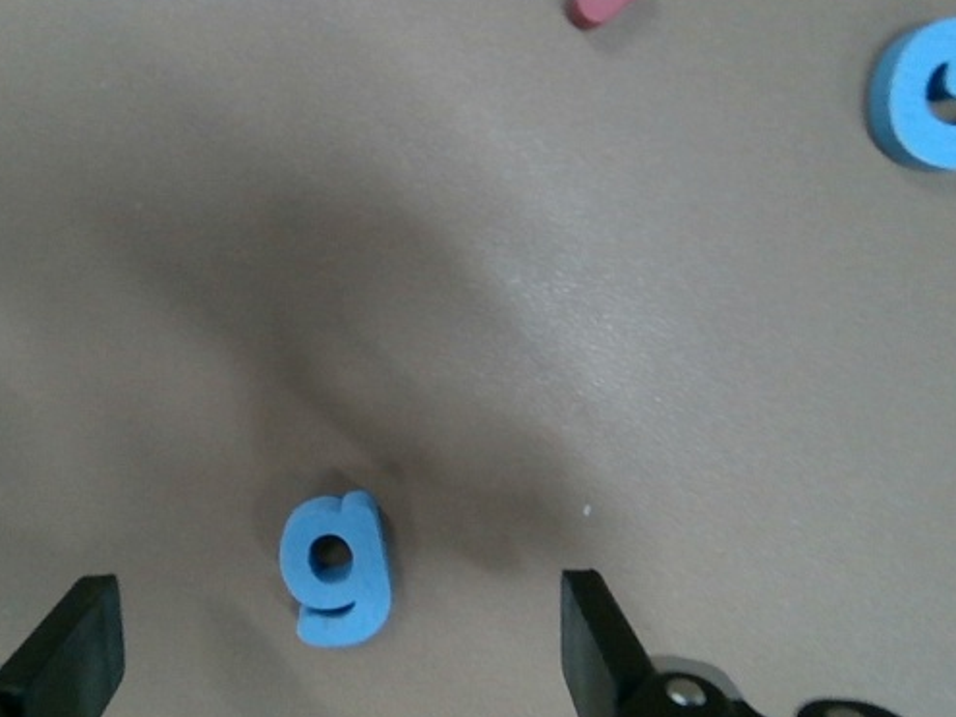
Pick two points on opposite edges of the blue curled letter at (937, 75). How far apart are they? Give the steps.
Physical size: about 3.0 cm
Endpoints: (937, 22), (937, 169)
Size in pixels = 169 - 22 = 147 px
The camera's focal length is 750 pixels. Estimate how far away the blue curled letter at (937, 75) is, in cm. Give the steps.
Distance = focal length * physical size / size in pixels = 750 * 3.0 / 147 = 15.3 cm
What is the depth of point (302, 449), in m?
0.173
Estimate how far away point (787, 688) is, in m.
0.178
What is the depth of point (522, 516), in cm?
17.4
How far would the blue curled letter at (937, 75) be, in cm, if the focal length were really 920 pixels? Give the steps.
Distance = focal length * physical size / size in pixels = 920 * 3.0 / 147 = 18.8 cm
